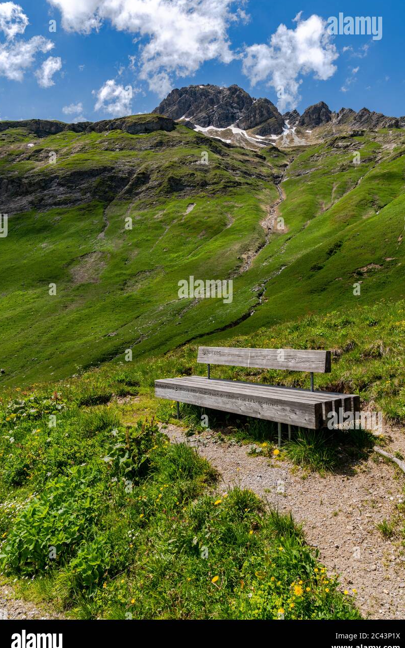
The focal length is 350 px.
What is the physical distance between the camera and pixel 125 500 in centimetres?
713

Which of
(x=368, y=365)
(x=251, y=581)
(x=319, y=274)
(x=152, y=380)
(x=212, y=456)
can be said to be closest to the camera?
(x=251, y=581)

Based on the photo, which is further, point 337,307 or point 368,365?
point 337,307

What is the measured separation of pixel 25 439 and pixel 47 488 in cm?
372

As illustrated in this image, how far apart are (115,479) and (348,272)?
58.3m

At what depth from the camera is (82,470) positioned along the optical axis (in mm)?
8312

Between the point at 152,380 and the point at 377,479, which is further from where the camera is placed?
the point at 152,380

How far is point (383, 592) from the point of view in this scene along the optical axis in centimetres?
453

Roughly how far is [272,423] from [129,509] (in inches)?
157

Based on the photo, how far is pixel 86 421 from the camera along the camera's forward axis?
10.7 metres

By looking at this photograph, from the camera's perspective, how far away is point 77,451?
9378 mm

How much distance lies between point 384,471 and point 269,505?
248 cm

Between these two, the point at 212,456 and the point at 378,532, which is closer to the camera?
the point at 378,532

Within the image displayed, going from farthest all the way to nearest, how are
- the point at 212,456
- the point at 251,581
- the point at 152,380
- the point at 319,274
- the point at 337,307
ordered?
the point at 319,274 → the point at 337,307 → the point at 152,380 → the point at 212,456 → the point at 251,581

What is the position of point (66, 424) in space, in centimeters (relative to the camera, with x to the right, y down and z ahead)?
(-423, 312, 1109)

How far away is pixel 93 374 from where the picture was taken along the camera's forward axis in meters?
20.3

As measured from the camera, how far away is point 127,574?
560 cm

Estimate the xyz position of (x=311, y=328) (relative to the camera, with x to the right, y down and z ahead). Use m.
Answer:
(5.50, 0.21, 17.75)

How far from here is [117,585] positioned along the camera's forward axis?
5318 mm

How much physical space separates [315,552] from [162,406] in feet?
24.8

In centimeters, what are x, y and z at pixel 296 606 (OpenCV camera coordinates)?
(109, 325, 415)

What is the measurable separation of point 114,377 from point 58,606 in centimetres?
1147
